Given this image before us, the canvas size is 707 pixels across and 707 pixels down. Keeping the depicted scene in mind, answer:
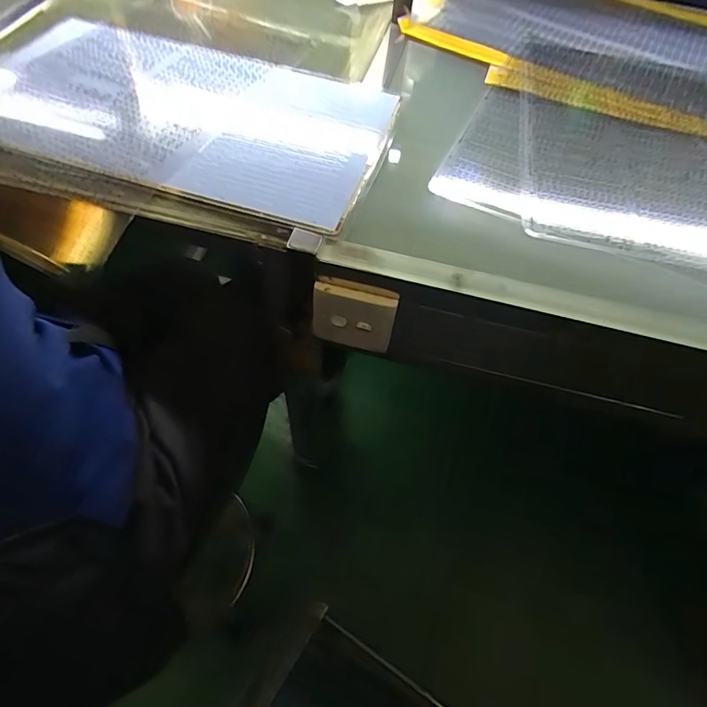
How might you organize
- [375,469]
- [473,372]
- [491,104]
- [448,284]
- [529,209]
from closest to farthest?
[448,284], [473,372], [491,104], [529,209], [375,469]

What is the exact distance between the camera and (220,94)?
1.937 feet

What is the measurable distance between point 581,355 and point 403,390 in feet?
2.879

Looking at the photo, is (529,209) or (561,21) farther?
(529,209)

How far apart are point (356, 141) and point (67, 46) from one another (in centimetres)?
50.9

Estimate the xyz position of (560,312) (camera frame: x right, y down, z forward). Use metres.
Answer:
(0.190, -0.038, 0.409)

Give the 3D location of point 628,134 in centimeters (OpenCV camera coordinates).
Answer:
(34.6, -27.6, 56.2)

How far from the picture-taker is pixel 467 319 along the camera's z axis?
454 mm

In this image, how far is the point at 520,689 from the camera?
119.3 centimetres

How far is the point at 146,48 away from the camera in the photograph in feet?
2.030

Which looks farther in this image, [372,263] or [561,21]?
[561,21]

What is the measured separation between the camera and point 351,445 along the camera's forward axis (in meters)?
1.337

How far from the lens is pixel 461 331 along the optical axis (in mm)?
473

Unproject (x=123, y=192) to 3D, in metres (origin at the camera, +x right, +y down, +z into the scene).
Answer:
(-0.237, -0.166, 0.460)

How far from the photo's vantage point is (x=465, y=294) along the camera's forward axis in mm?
417

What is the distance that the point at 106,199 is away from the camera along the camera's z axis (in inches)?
18.07

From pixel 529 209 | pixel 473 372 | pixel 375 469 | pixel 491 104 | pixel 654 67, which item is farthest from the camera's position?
pixel 375 469

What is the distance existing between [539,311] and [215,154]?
0.639 meters

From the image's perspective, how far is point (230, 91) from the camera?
0.589 metres

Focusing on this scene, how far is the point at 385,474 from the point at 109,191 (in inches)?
40.59

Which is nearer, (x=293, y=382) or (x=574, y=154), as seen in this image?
(x=574, y=154)

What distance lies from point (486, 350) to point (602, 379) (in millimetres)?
124

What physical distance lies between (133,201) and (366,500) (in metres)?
1.041
